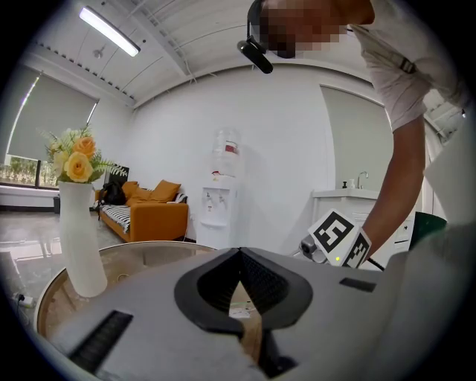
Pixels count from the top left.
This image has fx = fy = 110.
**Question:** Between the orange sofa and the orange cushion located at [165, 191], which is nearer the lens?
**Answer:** orange sofa

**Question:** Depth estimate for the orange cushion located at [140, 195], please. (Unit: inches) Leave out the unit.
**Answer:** 55.1

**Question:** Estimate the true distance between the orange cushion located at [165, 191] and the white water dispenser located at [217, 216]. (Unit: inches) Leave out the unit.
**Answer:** 34.8

